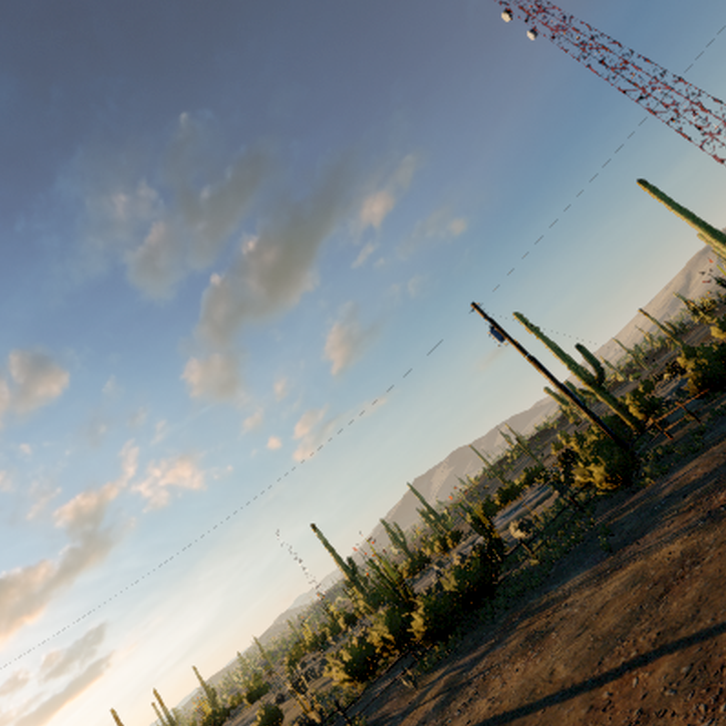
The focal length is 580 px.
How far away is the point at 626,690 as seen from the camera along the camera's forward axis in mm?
8062

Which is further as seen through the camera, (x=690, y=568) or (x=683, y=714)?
(x=690, y=568)

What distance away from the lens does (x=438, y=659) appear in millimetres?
17716

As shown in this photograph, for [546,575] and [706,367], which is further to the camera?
[706,367]

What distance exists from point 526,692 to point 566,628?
202 centimetres

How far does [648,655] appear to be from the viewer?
8.48 meters

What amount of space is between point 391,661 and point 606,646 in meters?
15.5

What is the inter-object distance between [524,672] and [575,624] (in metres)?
1.37

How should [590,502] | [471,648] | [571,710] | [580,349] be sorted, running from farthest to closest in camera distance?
[580,349] → [590,502] → [471,648] → [571,710]

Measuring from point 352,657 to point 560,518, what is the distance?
30.8 feet

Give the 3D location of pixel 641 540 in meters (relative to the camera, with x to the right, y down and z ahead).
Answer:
(6.04, 3.96, 14.18)

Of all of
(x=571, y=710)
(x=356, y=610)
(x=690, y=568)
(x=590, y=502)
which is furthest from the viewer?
(x=356, y=610)

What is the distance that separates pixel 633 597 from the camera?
1106cm

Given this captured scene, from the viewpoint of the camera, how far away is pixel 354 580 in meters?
60.3

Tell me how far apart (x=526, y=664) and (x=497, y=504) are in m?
52.4

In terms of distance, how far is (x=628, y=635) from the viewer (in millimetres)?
9649

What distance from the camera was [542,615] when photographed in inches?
568

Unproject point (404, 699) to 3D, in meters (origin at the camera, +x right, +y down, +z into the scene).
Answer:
(0.96, 9.24, 16.60)

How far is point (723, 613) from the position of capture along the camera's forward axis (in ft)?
26.6

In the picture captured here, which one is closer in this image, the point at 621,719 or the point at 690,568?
the point at 621,719

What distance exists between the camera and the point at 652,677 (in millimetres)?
7835

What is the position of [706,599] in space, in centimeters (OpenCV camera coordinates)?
(459, 323, 884)

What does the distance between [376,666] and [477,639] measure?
22.9ft
